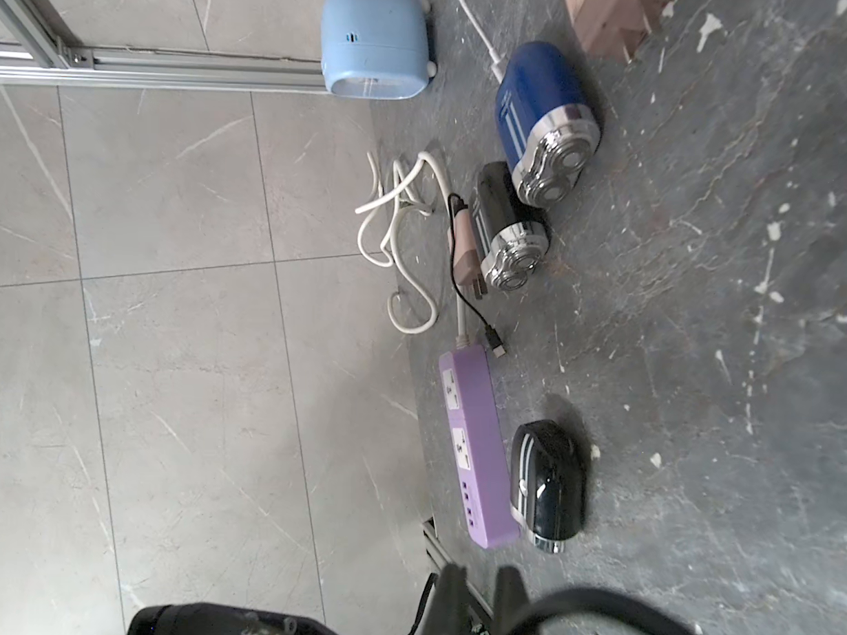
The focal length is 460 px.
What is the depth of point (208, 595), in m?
0.677
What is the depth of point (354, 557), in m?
0.749
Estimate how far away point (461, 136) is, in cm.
40.0
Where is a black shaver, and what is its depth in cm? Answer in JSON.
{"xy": [549, 484], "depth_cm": 27.6}
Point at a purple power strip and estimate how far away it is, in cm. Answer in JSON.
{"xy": [474, 444], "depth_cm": 39.4}
